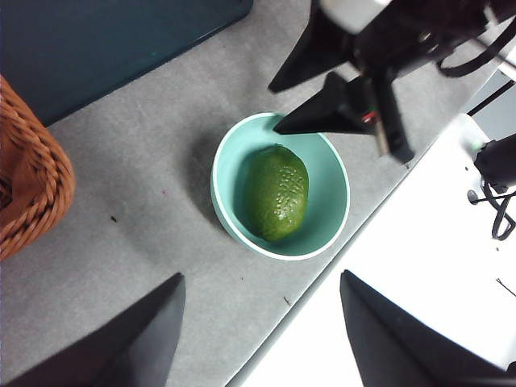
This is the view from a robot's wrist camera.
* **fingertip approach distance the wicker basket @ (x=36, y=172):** 10.1 centimeters.
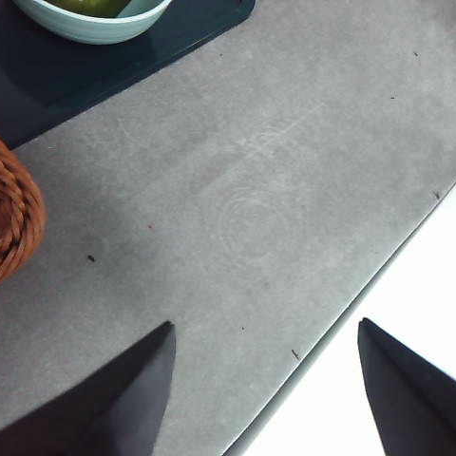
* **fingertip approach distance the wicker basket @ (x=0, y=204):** 10.1 centimeters.
